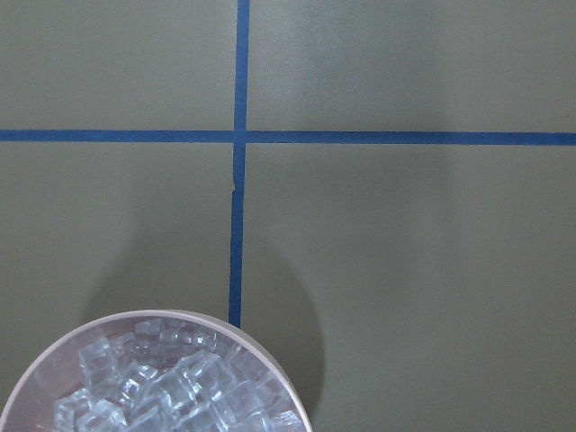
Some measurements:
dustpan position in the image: can't see any dustpan
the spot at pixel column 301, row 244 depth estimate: 0.341 metres
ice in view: true
